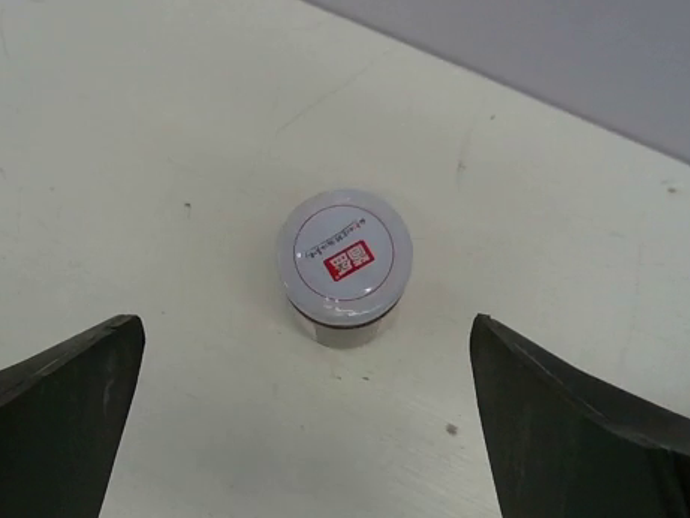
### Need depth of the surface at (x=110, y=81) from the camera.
391 mm

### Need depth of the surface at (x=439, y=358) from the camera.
343 mm

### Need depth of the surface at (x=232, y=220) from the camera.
365 mm

